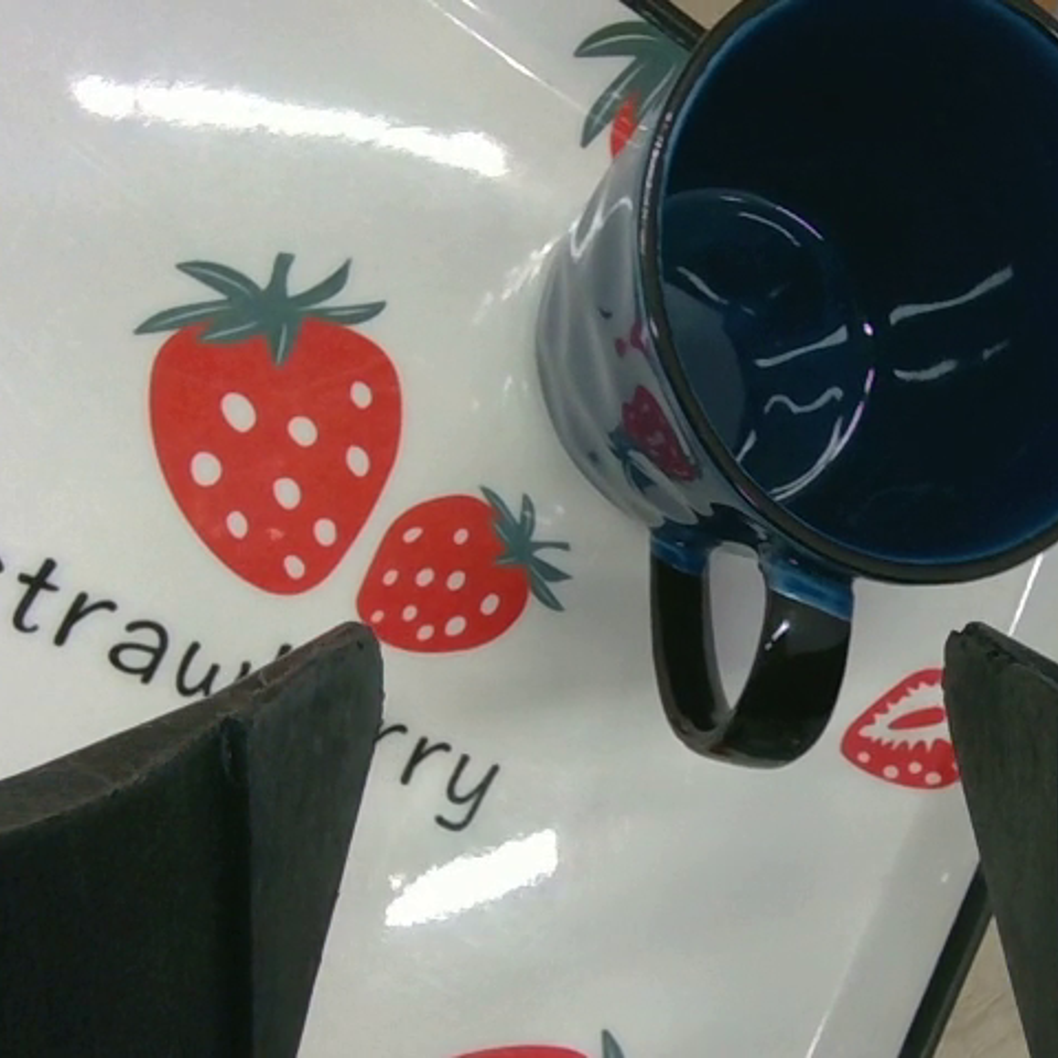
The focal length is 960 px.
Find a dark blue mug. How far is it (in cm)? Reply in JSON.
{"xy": [858, 309], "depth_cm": 21.1}
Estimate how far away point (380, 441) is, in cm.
19.2
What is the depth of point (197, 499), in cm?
18.1
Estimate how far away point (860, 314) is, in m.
0.21
